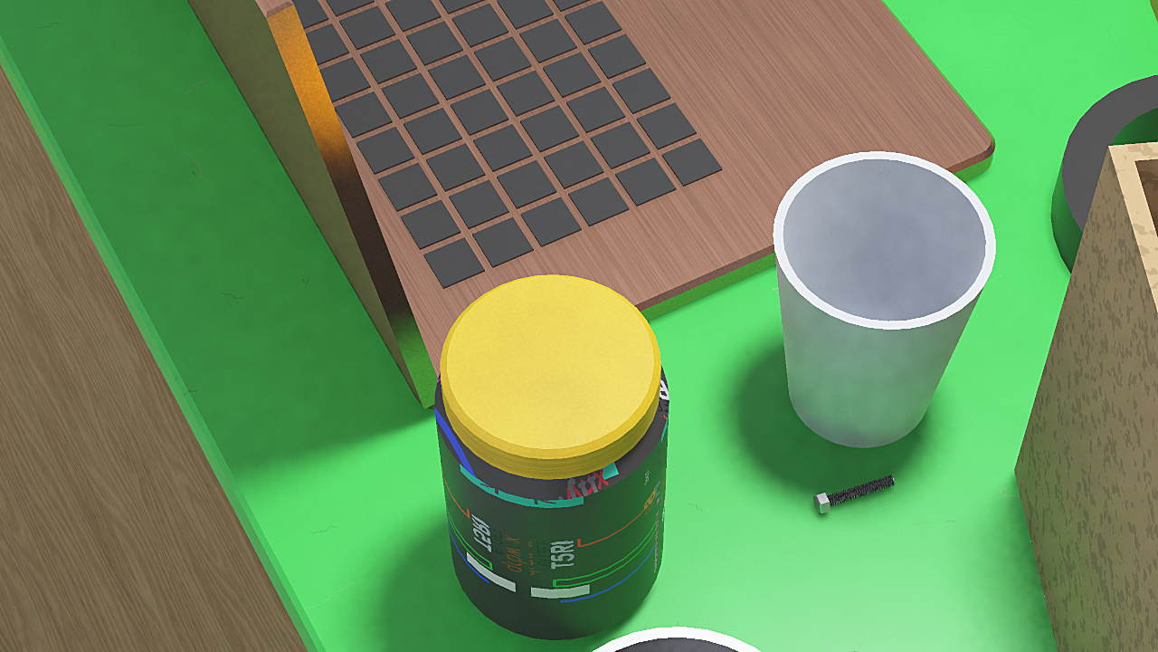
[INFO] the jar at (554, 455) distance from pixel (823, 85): 25.9 centimetres
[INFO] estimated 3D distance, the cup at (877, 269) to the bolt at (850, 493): 7.6 centimetres
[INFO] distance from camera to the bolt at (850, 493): 73.4 centimetres
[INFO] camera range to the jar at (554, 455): 61.7 centimetres
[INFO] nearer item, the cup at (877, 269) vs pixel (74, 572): The cup at (877, 269)
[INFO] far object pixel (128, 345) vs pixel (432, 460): Pixel (128, 345)
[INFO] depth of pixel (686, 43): 83.6 centimetres
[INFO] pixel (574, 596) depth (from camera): 68.0 centimetres
